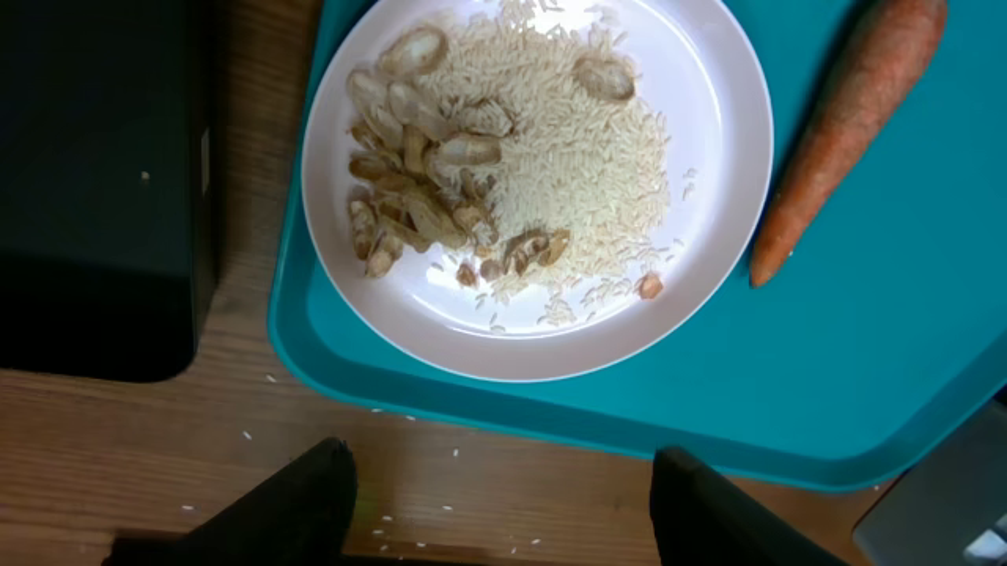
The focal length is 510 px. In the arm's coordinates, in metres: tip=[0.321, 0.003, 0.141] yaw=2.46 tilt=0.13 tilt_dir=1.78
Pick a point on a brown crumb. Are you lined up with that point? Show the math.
Brown crumb: pixel (652, 285)
Spot straight below the gripper: (471, 208)
Offset right in the image ≈ 0.087 m
Offset up in the image ≈ -0.050 m
Image right, in the arm's axes = (cos(yaw), sin(yaw)) = (cos(2.46), sin(2.46)) = (-0.777, 0.630)
Image up, in the arm's axes = (-sin(yaw), cos(yaw)) = (-0.630, -0.777)
Move = offset right · image right + offset up · image up = 0.087 · (-0.777, 0.630) + (-0.050) · (-0.630, -0.777) = (-0.036, 0.094) m
New position = tip + move = (0.321, 0.003) + (-0.036, 0.094) = (0.285, 0.097) m
Distance to move = √((-0.036)² + 0.094²) = 0.101 m
Lined up (within 0.02 m)? 0.101 ≥ 0.02, so no
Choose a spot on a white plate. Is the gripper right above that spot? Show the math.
White plate: pixel (686, 46)
Spot straight below the gripper: (471, 208)
Offset right in the image ≈ 0.083 m
Offset up in the image ≈ 0.056 m
Image right, in the arm's axes = (cos(yaw), sin(yaw)) = (cos(2.46), sin(2.46)) = (-0.777, 0.630)
Image up, in the arm's axes = (-sin(yaw), cos(yaw)) = (-0.630, -0.777)
Move = offset right · image right + offset up · image up = 0.083 · (-0.777, 0.630) + 0.056 · (-0.630, -0.777) = (-0.100, 0.009) m
New position = tip + move = (0.321, 0.003) + (-0.100, 0.009) = (0.221, 0.012) m
Distance to move = √((-0.100)² + 0.009²) = 0.100 m
Lined up (within 0.02 m)? 0.100 ≥ 0.02, so no
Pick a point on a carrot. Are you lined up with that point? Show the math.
Carrot: pixel (892, 41)
Spot straight below the gripper: (471, 208)
Offset right in the image ≈ 0.151 m
Offset up in the image ≈ 0.060 m
Image right, in the arm's axes = (cos(yaw), sin(yaw)) = (cos(2.46), sin(2.46)) = (-0.777, 0.630)
Image up, in the arm's axes = (-sin(yaw), cos(yaw)) = (-0.630, -0.777)
Move = offset right · image right + offset up · image up = 0.151 · (-0.777, 0.630) + 0.060 · (-0.630, -0.777) = (-0.155, 0.049) m
New position = tip + move = (0.321, 0.003) + (-0.155, 0.049) = (0.166, 0.052) m
Distance to move = √((-0.155)² + 0.049²) = 0.163 m
Lined up (within 0.02 m)? 0.163 ≥ 0.02, so no
